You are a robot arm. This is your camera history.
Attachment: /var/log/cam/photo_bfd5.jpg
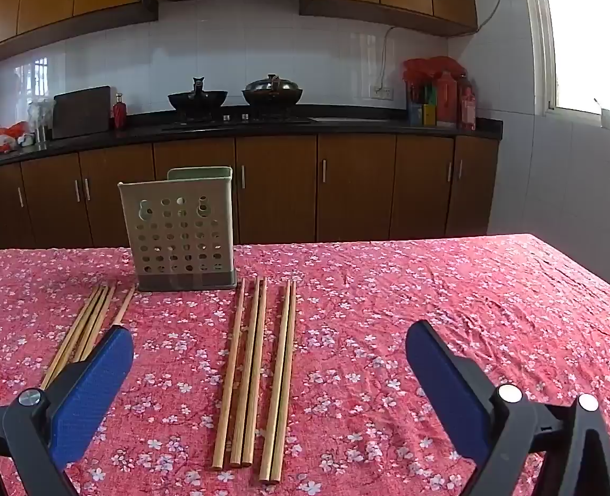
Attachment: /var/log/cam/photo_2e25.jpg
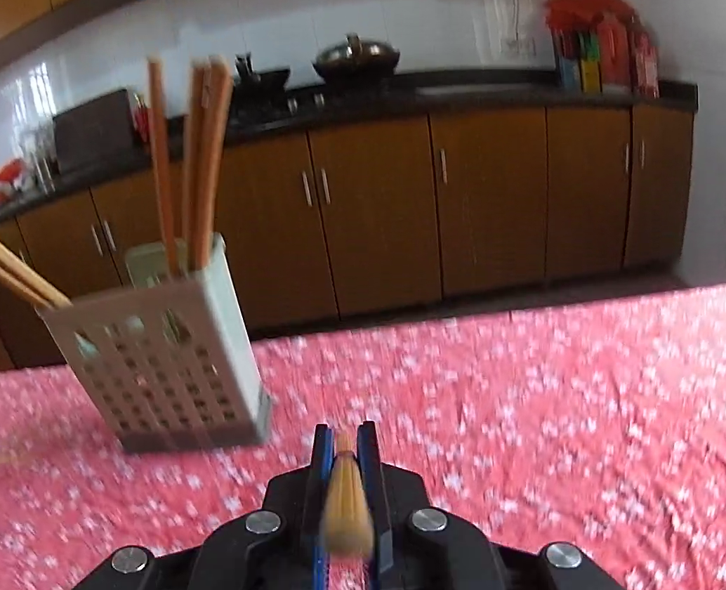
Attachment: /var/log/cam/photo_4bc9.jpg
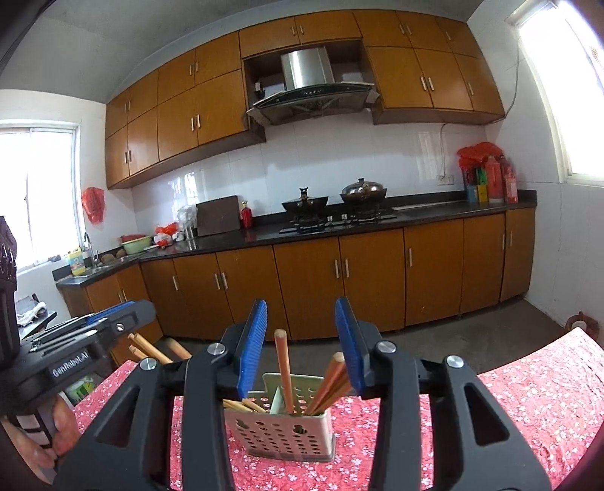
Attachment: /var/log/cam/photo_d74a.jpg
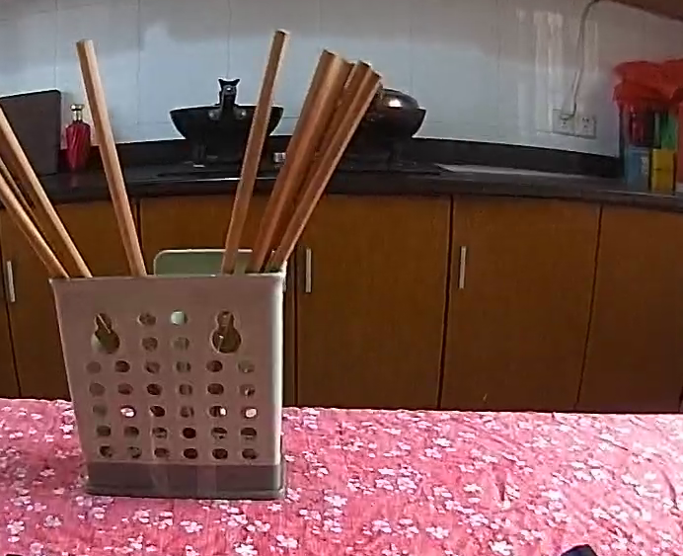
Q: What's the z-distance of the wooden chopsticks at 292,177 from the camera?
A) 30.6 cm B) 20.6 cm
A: A) 30.6 cm
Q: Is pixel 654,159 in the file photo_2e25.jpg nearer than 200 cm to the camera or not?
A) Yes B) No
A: A) Yes
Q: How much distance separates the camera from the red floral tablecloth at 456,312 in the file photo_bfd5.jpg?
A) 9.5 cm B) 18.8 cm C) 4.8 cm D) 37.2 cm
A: D) 37.2 cm
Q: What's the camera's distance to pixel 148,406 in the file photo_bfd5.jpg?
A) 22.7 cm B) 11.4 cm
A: A) 22.7 cm
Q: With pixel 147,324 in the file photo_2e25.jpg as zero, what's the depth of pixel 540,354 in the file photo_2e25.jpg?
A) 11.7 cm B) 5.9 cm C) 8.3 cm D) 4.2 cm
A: A) 11.7 cm
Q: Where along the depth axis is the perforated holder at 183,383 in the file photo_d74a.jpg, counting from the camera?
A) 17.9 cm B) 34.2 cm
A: B) 34.2 cm
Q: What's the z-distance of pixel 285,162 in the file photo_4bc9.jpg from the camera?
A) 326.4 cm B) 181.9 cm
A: B) 181.9 cm
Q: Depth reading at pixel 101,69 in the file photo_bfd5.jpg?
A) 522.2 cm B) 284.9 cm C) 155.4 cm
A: C) 155.4 cm
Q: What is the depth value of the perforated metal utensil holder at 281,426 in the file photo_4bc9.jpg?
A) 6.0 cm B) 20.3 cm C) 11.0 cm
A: B) 20.3 cm
